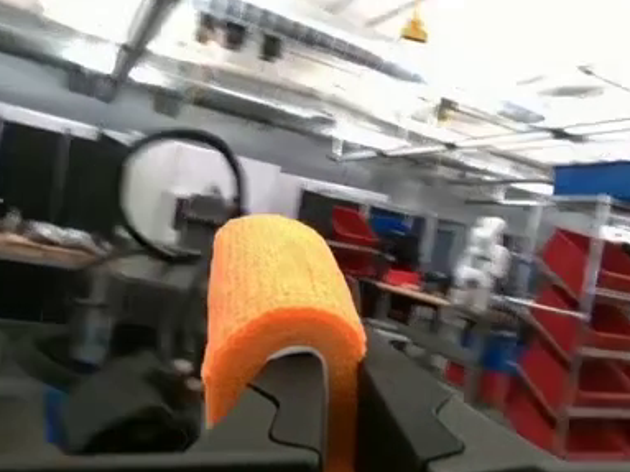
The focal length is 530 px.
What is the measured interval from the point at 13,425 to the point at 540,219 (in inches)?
120.33

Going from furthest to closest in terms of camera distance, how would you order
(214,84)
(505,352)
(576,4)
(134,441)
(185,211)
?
(214,84)
(576,4)
(505,352)
(185,211)
(134,441)

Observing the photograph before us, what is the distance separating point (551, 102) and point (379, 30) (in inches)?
68.51

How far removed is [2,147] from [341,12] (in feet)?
8.538

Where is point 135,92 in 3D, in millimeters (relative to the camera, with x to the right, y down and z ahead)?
(-1610, -1279, 4707)

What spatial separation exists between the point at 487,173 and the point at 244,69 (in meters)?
2.613

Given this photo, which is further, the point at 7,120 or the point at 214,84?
the point at 214,84

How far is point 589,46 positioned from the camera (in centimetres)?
401.9

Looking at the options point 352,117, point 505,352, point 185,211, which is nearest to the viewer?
point 185,211

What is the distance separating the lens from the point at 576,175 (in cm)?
302.9

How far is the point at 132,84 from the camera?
4.603 metres

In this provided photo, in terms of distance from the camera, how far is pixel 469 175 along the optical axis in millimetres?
5420

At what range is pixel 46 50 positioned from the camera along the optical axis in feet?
13.450

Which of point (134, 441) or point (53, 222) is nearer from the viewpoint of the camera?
point (134, 441)

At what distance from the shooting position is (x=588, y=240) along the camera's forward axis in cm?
291.2

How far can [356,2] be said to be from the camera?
3.985 m

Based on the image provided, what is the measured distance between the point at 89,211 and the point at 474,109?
11.035 ft

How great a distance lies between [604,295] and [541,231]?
0.573 m

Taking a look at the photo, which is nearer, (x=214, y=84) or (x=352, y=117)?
(x=214, y=84)

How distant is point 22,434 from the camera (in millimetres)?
2167

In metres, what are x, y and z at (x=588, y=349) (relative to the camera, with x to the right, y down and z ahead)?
(1.419, 0.595, 2.840)

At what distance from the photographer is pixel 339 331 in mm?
88

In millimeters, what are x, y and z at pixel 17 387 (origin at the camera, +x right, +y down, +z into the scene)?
(-1277, 648, 2175)
